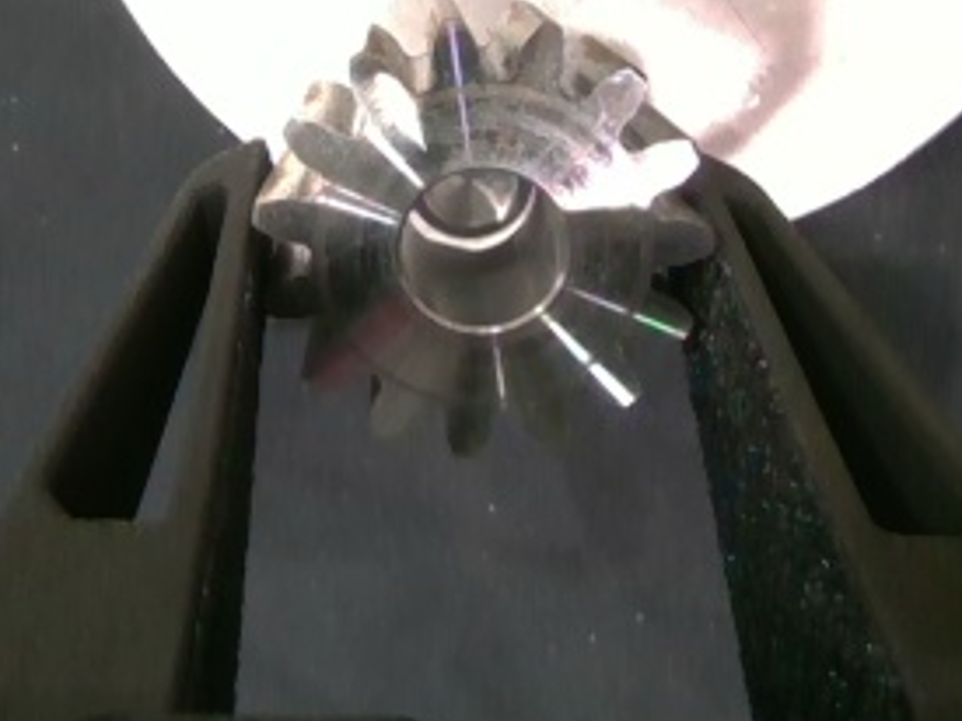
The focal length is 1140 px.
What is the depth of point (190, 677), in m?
0.07
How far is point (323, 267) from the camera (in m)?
0.11
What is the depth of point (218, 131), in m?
0.16
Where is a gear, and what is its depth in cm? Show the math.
Location: (467, 208)
Opposite edges: (291, 291), (694, 150)
Span in the image = √((694 - 291)² + (291 - 150)²) = 427 px
Physical span ≈ 4.1 cm
Depth = focal length × physical span / span in the image = 1140 × 4.1 / 427 = 10.9 cm
